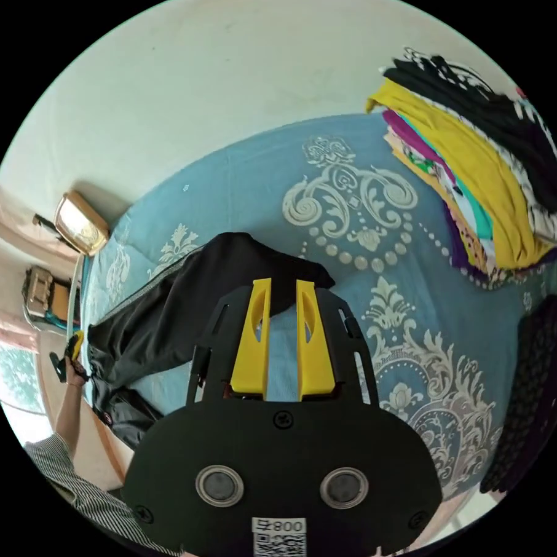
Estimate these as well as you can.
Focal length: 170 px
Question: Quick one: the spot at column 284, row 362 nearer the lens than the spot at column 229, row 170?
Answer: yep

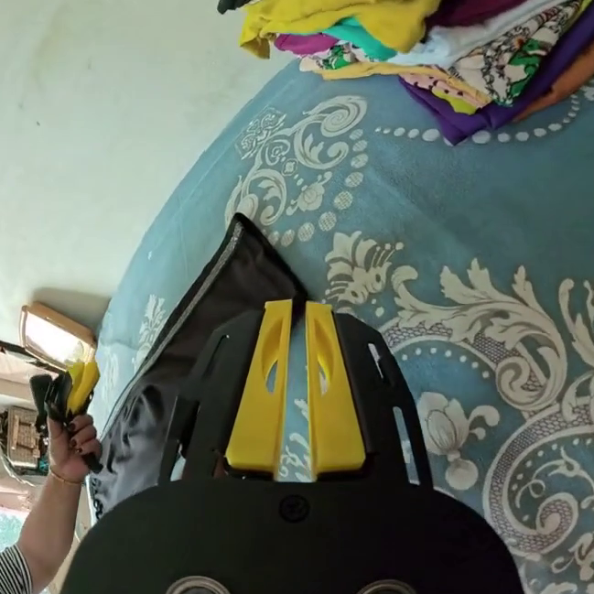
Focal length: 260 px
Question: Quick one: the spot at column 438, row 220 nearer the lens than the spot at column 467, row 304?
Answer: nope

